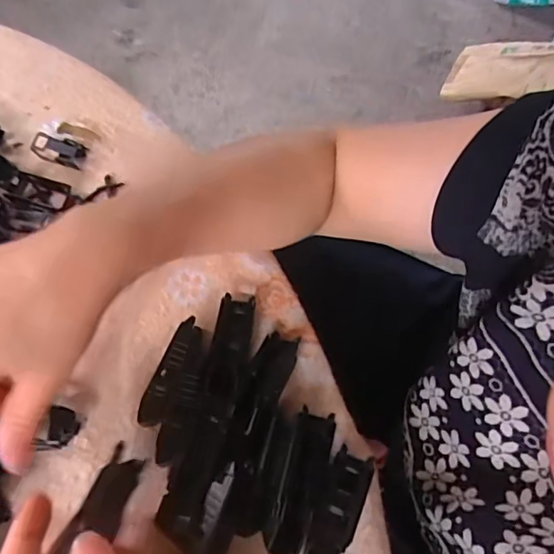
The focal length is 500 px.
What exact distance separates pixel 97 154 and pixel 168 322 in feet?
0.501

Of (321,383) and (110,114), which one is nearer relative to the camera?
(321,383)

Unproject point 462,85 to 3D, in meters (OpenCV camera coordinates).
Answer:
(0.475, -0.490, 1.283)

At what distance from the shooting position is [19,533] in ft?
0.703

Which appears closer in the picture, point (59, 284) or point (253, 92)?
point (59, 284)

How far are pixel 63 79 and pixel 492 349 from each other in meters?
0.388

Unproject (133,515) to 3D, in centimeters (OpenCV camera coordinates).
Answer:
(-7.8, 13.1, 27.4)

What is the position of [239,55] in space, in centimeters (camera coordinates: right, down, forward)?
(-9.9, -58.6, 132.3)

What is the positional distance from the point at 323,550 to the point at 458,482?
4.52 inches

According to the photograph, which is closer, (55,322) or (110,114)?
(55,322)

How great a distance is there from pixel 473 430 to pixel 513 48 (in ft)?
4.401

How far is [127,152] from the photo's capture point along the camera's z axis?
387 millimetres

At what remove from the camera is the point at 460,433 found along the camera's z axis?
326mm

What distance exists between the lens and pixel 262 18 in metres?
1.400

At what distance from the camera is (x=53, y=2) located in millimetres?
1332

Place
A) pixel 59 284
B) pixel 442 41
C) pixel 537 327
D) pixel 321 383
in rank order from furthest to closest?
pixel 442 41 > pixel 321 383 > pixel 537 327 > pixel 59 284

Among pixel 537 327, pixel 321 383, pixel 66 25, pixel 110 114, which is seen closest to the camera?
pixel 537 327

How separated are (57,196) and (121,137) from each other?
2.72 inches

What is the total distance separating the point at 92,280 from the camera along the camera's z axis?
9.55 inches

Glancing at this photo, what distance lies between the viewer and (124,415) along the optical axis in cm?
30.1

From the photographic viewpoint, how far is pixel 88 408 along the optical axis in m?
0.301

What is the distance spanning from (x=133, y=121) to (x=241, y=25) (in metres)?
1.170

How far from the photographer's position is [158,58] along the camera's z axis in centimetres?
131.8
